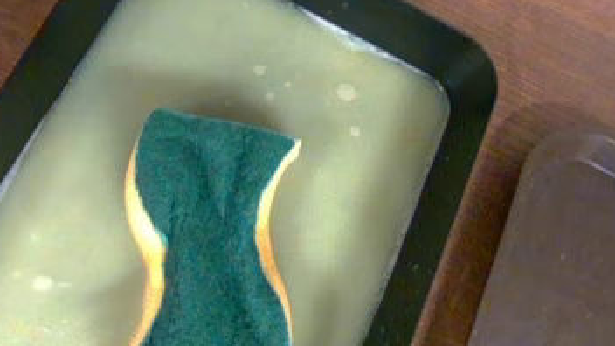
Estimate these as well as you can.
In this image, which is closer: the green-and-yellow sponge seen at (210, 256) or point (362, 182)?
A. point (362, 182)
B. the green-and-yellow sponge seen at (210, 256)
B. the green-and-yellow sponge seen at (210, 256)
